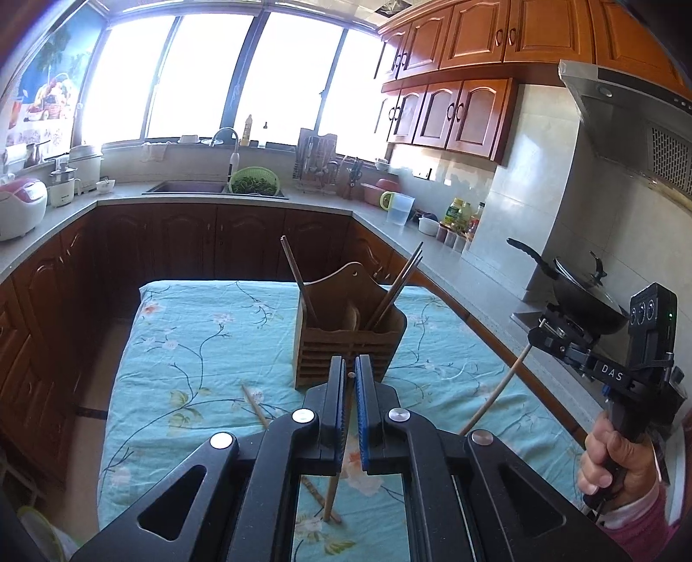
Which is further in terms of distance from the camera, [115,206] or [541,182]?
[115,206]

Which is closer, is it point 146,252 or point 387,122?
point 146,252

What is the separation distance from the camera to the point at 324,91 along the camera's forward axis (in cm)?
164.5

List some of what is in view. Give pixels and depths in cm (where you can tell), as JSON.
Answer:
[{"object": "chopstick", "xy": [335, 484]}, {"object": "pale stick", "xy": [495, 393]}, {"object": "wooden utensil holder", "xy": [346, 337], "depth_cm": 34.3}, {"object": "green colander", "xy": [253, 182]}, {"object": "jug", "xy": [400, 208], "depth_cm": 142.6}, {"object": "wok", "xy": [580, 294]}]

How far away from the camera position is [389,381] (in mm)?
448

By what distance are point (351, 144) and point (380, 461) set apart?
2.193 m

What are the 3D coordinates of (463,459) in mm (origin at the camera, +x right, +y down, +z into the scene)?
(34, 46, 60)

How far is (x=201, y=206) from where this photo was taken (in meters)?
1.101

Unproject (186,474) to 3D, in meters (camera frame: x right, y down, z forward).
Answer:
(-0.039, 0.046, 0.050)

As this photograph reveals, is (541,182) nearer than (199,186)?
Yes

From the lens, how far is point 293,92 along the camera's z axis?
62.76 inches

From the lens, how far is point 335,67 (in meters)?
1.566

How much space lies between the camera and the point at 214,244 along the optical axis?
3.954 ft

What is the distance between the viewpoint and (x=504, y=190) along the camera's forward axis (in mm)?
896

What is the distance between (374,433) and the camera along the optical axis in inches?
2.86

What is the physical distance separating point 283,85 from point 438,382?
207.3cm

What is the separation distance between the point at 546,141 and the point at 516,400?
0.861m

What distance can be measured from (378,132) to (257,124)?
904 mm
